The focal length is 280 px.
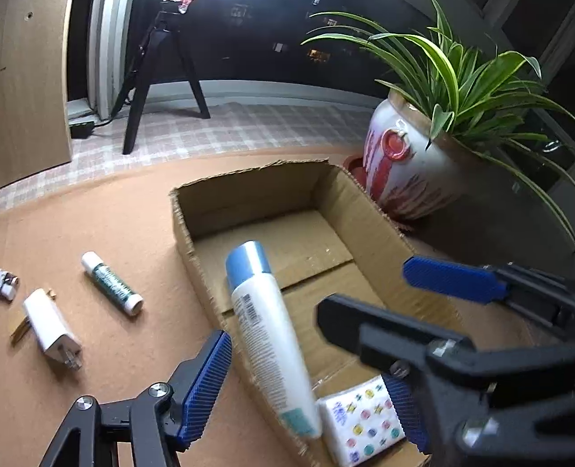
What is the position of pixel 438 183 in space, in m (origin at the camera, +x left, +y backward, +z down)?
(-0.163, -0.265, -0.059)

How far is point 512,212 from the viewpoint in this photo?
1.973 feet

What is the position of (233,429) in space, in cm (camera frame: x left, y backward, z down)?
(4.1, -15.7, 13.8)

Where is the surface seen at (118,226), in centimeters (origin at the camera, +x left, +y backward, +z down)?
(16.5, -23.2, -1.1)

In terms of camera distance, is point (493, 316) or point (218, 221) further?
point (493, 316)

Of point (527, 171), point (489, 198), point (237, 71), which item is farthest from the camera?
point (527, 171)

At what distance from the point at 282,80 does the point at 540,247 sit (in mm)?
828

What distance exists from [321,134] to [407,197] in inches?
8.68

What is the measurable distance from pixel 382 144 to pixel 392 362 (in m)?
0.27

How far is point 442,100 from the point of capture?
0.24m

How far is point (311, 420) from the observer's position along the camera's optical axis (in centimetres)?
13.8

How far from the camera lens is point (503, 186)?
0.71 meters

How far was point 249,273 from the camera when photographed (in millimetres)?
192

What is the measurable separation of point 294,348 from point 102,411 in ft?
0.41

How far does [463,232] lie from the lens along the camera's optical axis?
1.342 ft

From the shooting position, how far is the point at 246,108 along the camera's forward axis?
0.45 m

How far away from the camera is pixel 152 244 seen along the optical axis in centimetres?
23.3

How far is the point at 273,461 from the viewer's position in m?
0.15

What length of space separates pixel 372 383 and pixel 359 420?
0.03 meters

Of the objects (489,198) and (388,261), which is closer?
(388,261)

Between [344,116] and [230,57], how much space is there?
270 mm

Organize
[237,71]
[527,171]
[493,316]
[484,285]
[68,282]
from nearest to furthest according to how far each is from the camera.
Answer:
[484,285], [68,282], [493,316], [237,71], [527,171]

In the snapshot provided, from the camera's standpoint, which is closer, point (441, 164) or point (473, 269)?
point (473, 269)
